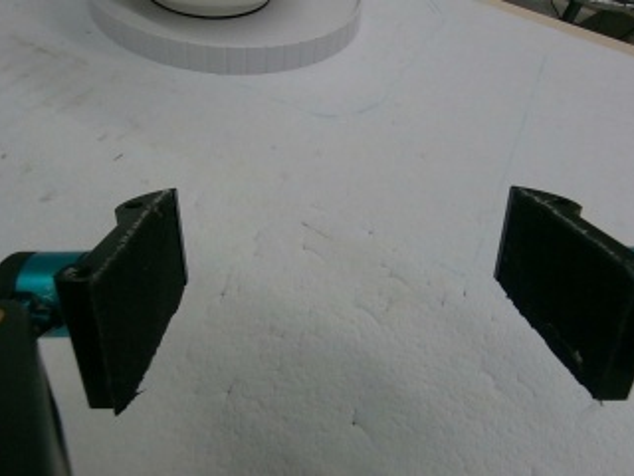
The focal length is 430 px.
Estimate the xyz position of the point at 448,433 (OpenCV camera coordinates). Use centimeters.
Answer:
(3.9, 5.8, 12.7)

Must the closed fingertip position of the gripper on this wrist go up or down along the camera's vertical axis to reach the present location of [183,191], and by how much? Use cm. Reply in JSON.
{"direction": "up", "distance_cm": 2.5}

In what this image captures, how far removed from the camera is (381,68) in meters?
0.249

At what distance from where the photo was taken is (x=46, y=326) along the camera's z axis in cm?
7.3

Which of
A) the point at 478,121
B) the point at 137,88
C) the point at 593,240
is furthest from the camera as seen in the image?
the point at 478,121

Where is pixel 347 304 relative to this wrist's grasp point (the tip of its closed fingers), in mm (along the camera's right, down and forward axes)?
(5, 17, 37)

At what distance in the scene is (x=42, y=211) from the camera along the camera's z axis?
15.5 cm

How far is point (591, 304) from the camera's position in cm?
8.1

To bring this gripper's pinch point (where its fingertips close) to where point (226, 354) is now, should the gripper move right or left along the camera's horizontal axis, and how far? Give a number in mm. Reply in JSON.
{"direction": "left", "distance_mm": 34}

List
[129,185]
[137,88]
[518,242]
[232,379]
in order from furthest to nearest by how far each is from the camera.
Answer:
[137,88]
[129,185]
[232,379]
[518,242]

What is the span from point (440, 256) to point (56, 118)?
0.175 m

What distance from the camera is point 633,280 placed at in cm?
7.2

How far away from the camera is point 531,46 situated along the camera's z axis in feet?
0.962

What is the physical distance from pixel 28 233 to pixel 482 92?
0.235m

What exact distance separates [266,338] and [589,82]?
0.265 metres

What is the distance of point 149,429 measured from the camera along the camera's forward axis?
0.383ft

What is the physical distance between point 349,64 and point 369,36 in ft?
0.127

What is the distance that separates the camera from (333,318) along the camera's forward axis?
0.146 m

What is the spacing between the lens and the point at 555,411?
5.36 inches

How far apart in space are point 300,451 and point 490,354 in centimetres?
7.1

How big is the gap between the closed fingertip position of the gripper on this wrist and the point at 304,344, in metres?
0.039

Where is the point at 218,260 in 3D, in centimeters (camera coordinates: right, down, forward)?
(-3.5, 0.8, 15.3)

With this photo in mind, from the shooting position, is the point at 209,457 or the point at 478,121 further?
the point at 478,121

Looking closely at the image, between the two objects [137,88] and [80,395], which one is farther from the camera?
[137,88]

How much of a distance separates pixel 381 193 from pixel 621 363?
0.120 m

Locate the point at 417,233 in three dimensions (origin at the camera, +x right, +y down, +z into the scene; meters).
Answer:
(0.040, -0.002, 0.174)

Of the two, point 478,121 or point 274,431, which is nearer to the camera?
point 274,431
